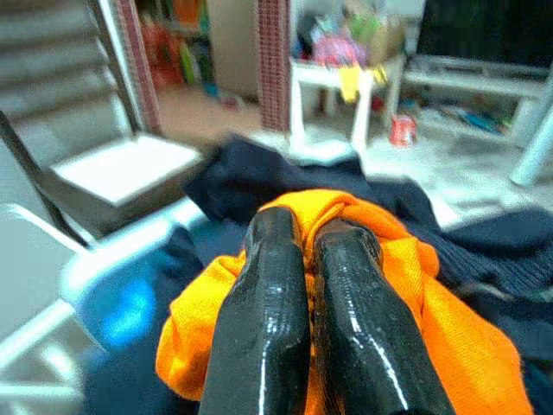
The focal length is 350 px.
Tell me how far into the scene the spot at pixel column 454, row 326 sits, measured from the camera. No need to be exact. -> About 10cm.
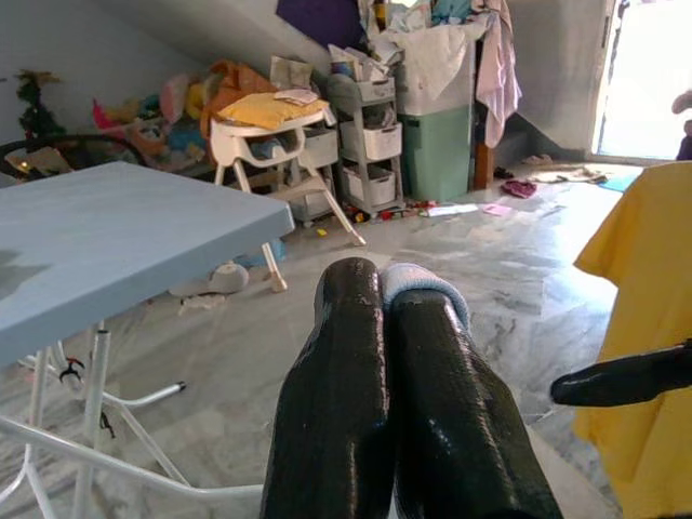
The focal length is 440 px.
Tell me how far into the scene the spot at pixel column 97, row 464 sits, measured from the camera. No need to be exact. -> About 79cm.
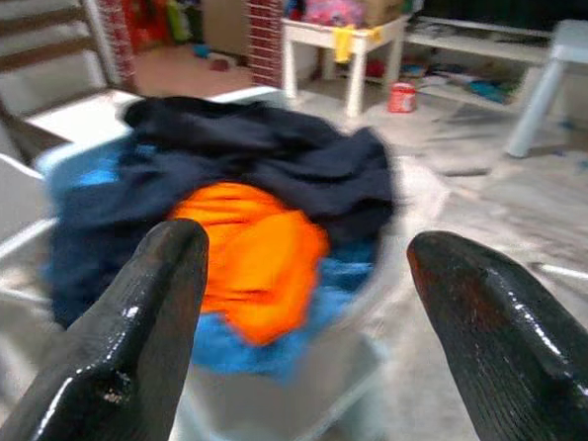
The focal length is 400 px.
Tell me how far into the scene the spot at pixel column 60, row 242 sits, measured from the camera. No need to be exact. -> About 37cm.
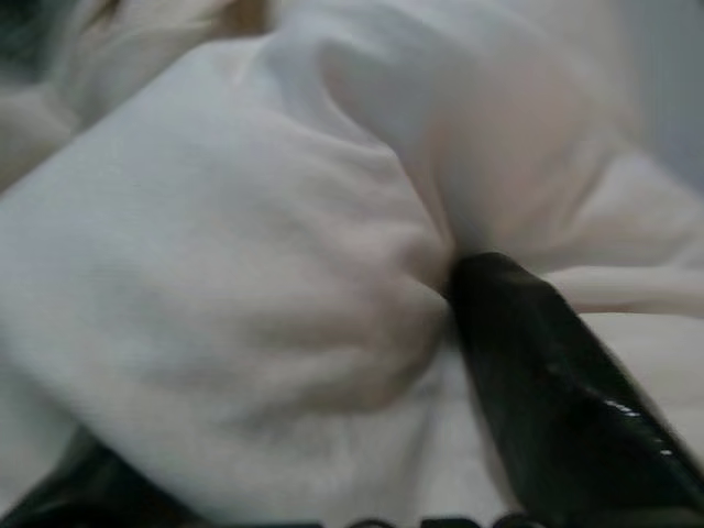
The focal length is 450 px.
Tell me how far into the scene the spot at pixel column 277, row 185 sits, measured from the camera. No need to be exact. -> About 7cm.
